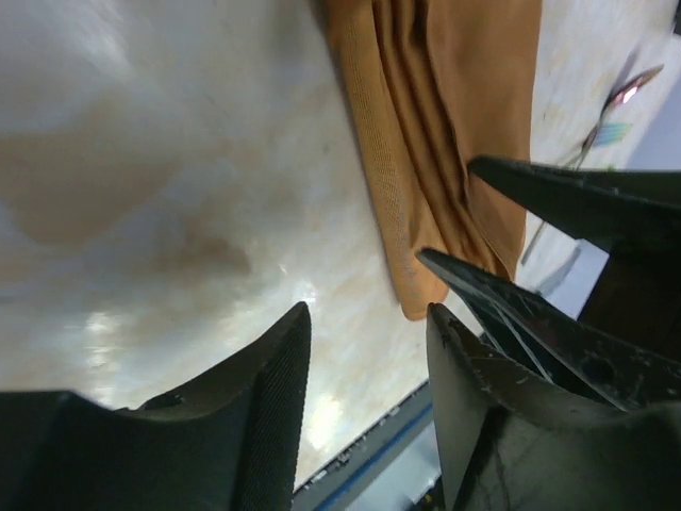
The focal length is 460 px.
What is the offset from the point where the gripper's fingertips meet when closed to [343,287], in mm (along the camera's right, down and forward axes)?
(-8, -6, 47)

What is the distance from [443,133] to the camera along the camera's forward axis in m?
0.165

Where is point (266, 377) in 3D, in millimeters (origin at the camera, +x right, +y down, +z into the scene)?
(-14, 23, 88)

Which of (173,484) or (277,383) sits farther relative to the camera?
(277,383)

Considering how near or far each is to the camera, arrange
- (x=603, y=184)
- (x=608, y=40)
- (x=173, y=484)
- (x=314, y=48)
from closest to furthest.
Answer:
(x=173, y=484), (x=314, y=48), (x=603, y=184), (x=608, y=40)

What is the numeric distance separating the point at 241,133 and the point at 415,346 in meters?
0.251

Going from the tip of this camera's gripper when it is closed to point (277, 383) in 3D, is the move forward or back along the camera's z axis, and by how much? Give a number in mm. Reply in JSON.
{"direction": "back", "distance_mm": 58}

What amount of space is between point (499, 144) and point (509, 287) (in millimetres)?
66

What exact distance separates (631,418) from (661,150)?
826mm

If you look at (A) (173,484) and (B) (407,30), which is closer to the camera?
(A) (173,484)

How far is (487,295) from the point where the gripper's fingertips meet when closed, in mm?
47

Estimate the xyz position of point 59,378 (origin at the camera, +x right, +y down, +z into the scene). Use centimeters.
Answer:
(-6.6, 2.9, 11.1)

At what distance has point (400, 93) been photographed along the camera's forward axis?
14.2 cm

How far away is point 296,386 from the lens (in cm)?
11.2

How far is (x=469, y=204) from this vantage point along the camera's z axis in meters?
0.198

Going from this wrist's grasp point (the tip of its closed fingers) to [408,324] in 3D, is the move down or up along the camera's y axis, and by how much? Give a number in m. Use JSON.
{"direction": "down", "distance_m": 0.024}

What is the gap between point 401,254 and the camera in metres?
0.198

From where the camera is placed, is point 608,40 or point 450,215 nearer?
point 450,215

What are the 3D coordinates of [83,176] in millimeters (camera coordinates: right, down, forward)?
(-48, -15, 89)

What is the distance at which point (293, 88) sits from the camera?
0.379 feet

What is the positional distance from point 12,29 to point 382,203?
0.120 meters

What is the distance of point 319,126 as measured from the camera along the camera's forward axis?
0.130m

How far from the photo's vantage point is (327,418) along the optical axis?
27.2 centimetres

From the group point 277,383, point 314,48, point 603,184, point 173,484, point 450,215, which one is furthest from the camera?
point 450,215

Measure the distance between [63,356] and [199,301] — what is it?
1.39 inches

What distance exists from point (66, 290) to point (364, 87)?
8.8 centimetres

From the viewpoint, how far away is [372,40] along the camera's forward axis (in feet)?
0.387
